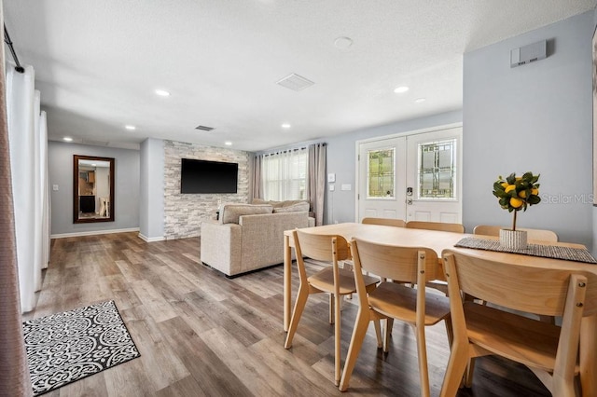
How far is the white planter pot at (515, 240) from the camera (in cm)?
134.3
